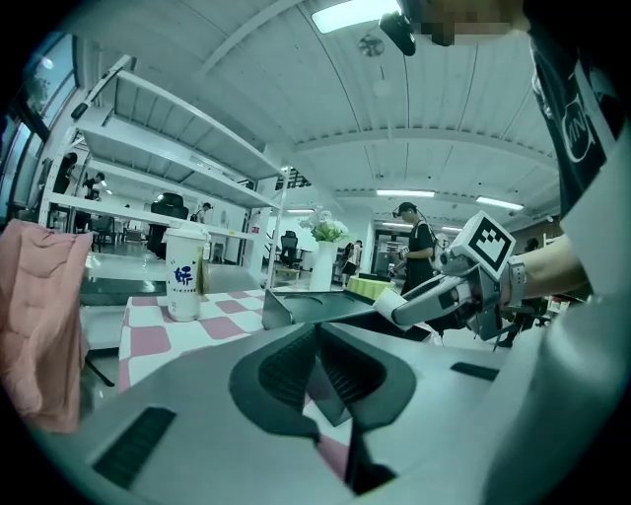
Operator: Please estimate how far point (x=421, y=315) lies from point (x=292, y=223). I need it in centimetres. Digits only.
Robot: 541
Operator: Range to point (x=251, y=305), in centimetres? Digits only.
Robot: 39
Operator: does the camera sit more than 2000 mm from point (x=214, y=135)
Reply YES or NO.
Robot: NO
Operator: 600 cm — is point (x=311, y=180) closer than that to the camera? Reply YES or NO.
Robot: YES
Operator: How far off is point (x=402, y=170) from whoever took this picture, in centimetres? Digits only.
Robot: 255
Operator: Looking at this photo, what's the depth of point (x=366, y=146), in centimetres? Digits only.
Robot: 217
